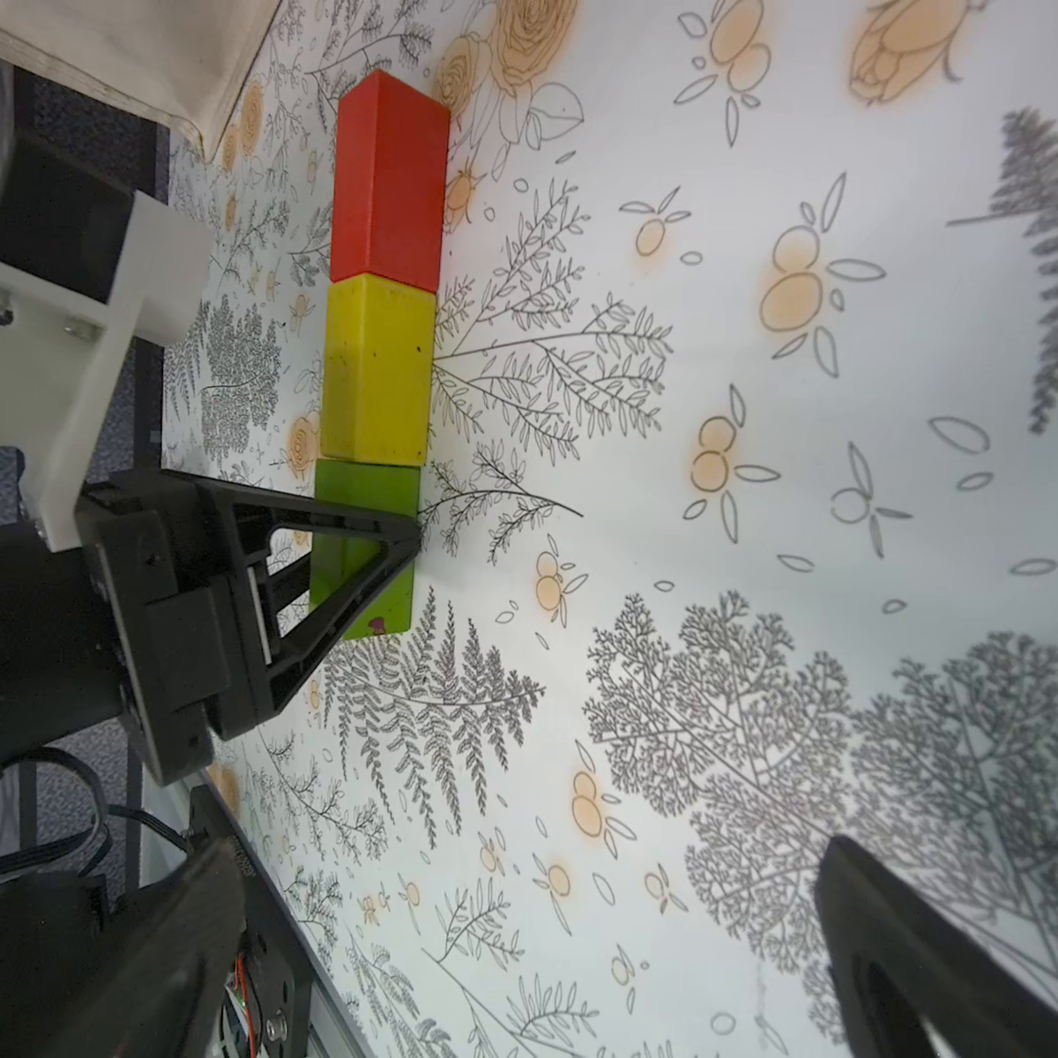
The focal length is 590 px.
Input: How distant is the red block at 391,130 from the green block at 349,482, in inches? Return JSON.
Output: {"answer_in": 4.4}
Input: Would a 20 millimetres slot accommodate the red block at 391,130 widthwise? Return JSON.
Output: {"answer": false}
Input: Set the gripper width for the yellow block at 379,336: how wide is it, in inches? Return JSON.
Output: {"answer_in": 1.5}
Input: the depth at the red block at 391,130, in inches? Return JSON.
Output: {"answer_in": 7.8}
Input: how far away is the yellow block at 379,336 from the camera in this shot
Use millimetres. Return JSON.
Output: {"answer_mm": 207}
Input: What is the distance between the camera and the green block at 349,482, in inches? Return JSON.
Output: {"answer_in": 8.3}
